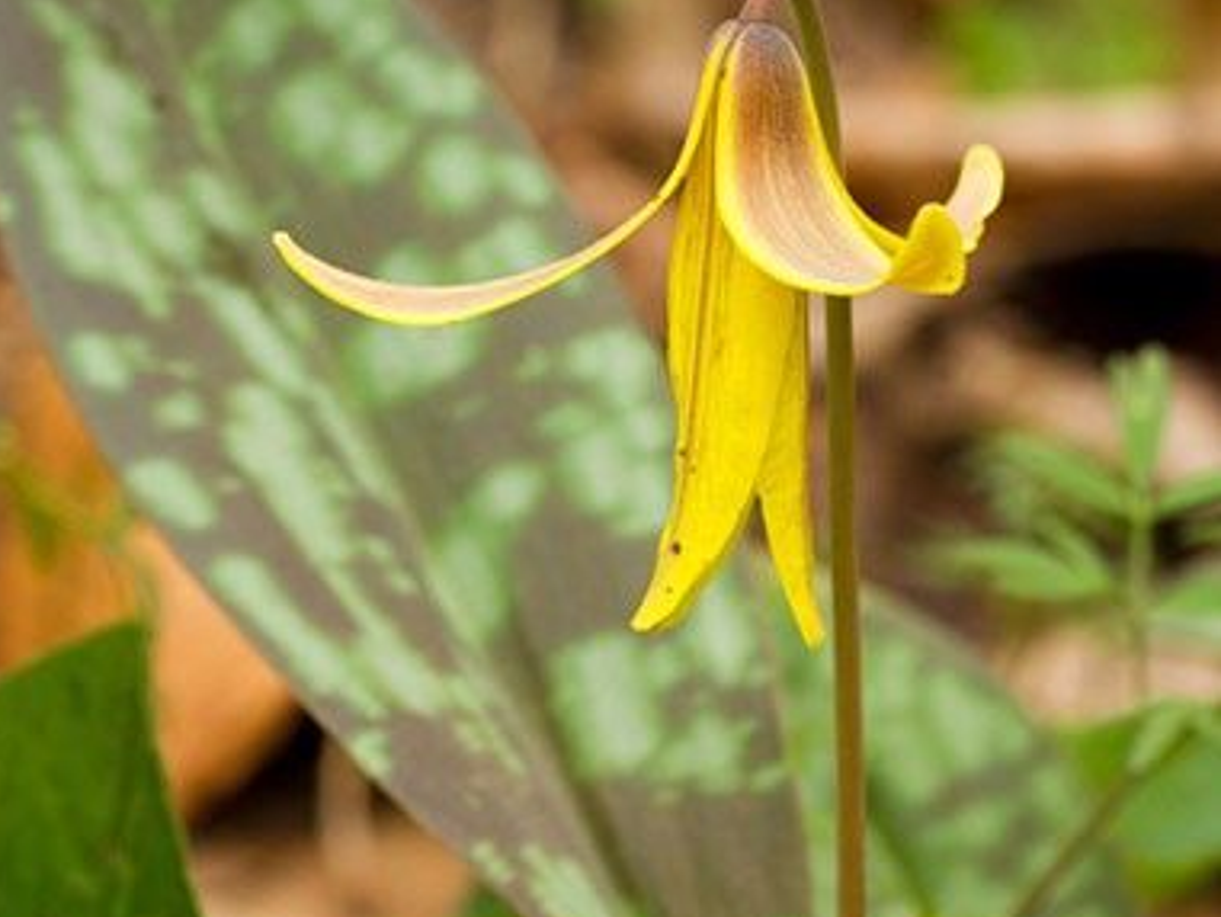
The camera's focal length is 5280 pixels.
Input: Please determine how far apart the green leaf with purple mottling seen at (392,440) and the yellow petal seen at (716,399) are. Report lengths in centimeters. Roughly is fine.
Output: Roughly 9 centimetres
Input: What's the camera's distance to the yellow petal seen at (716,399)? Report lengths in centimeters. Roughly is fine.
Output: Roughly 34 centimetres
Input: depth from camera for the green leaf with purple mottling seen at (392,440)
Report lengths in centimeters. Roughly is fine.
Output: Roughly 43 centimetres
